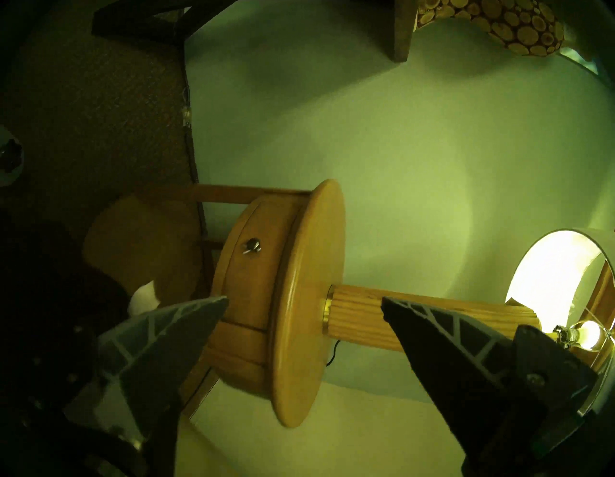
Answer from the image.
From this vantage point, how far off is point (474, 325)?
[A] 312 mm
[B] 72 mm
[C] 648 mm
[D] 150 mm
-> B
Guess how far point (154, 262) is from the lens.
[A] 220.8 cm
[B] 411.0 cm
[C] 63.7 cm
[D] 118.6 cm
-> C
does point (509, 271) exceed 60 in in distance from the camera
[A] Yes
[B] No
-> B
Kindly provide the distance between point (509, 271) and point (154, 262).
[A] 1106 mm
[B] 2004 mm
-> A
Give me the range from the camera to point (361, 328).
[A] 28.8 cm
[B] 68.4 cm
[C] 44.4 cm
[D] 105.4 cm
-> C
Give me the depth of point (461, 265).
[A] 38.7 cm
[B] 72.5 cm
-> B
